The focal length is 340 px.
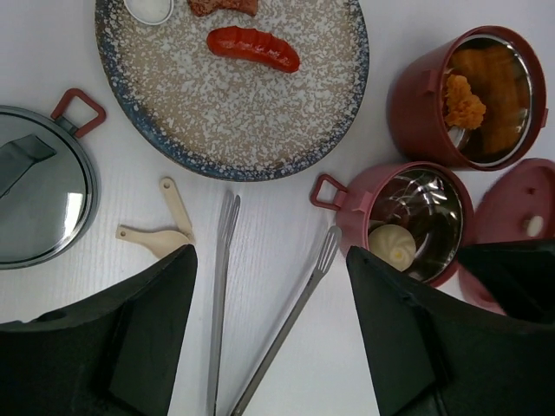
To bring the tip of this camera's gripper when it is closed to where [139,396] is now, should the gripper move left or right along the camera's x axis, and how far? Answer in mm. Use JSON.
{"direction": "left", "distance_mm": 34}

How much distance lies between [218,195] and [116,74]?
14.7 cm

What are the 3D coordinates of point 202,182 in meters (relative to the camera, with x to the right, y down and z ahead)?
(-0.080, -0.030, 0.353)

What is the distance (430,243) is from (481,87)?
0.196 meters

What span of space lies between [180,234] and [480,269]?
26.7 centimetres

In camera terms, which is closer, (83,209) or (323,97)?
(83,209)

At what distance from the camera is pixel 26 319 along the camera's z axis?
1.036ft

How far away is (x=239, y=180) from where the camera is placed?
0.343 metres

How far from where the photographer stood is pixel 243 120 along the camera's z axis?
13.87 inches

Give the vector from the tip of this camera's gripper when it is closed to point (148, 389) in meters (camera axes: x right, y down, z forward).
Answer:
(-0.034, 0.031, -0.056)

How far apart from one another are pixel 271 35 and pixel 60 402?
34.6 centimetres

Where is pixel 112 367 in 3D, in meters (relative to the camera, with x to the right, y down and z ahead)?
(-0.036, 0.034, 0.073)

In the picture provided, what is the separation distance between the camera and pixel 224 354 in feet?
1.235

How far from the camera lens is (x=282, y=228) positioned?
0.384 m

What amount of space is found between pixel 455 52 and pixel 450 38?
0.063 meters

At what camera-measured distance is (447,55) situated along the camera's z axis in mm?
320

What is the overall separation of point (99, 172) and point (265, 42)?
0.671 ft

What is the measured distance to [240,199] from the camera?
0.366m

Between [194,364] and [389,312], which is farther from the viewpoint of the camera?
[194,364]

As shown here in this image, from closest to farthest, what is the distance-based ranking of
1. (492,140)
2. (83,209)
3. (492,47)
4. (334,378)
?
(83,209), (492,47), (492,140), (334,378)

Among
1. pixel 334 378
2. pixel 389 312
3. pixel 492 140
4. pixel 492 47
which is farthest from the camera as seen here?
pixel 334 378

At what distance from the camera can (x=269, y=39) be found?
328 millimetres

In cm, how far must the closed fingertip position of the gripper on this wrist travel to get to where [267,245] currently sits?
23.2

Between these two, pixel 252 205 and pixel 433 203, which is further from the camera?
pixel 433 203

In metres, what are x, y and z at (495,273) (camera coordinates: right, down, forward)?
(0.156, 0.045, 0.240)

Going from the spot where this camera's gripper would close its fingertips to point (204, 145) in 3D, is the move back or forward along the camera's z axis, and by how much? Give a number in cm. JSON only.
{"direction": "forward", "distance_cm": 19.2}

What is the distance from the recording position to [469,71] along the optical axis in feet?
1.308
